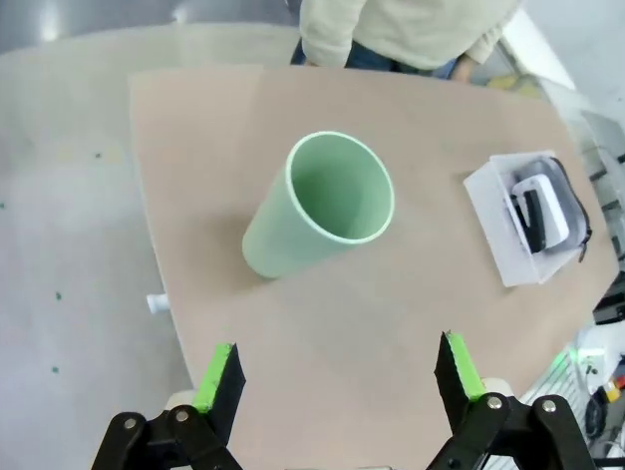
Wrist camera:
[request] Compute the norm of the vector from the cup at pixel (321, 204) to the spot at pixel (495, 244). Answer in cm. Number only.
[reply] 35.2
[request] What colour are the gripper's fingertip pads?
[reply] Bright green
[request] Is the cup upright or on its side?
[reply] Upright
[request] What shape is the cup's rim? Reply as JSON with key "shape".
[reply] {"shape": "round"}
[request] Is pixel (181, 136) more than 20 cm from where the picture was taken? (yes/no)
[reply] Yes
